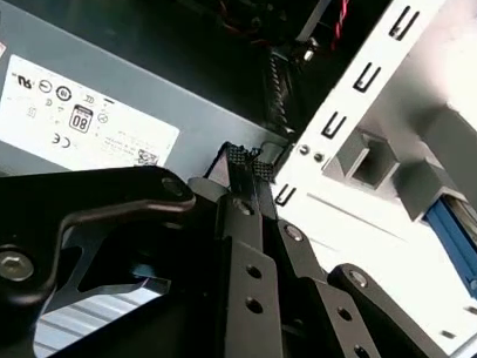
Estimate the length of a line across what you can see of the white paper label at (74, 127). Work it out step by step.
Physical size ≈ 7.5 cm
Edges: (2, 95), (159, 165)
Size in the image = √((159 − 2)² + (165 − 95)²) = 172 px
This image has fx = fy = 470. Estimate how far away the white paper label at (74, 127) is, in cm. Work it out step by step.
Distance from the camera = focal length × physical size / size in the image = 470 × 7.5 / 172 = 20.5 cm
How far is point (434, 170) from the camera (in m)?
0.358
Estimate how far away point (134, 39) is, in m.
0.216
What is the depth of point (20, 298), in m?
0.067
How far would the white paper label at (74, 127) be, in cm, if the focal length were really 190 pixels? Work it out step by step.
Distance from the camera = focal length × physical size / size in the image = 190 × 7.5 / 172 = 8.3 cm
